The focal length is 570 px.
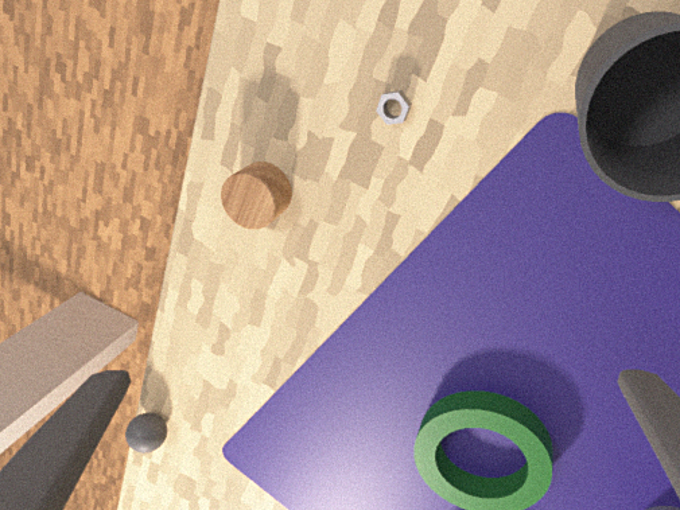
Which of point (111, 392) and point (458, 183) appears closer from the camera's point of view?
point (111, 392)

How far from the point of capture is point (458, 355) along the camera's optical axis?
1.462 ft

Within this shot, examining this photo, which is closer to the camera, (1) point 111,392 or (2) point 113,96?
(1) point 111,392

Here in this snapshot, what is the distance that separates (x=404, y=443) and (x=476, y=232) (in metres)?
0.21

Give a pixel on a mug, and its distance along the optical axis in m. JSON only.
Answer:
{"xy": [677, 102], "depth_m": 0.322}

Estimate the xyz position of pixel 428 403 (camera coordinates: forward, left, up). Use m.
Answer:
(0.475, -0.075, -0.126)

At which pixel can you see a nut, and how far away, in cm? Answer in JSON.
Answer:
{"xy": [384, 109], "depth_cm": 38.0}

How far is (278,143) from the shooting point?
1.391ft

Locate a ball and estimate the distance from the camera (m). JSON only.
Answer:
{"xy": [146, 432], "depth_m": 0.566}

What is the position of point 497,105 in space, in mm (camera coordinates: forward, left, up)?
(361, -100, 95)

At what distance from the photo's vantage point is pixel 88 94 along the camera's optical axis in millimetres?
1551

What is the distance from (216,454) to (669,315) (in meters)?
0.45

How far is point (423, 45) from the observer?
36.2 cm

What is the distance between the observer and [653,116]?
32.9 cm

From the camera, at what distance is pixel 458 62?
359 mm

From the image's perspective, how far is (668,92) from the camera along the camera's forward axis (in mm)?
321

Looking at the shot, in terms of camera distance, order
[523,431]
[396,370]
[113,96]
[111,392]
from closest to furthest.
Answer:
[111,392] → [523,431] → [396,370] → [113,96]

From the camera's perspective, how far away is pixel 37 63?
1565 mm

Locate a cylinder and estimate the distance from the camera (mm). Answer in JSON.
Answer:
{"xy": [256, 195], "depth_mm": 412}

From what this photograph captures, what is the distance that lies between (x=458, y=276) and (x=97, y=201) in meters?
1.50

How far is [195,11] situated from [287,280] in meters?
1.09
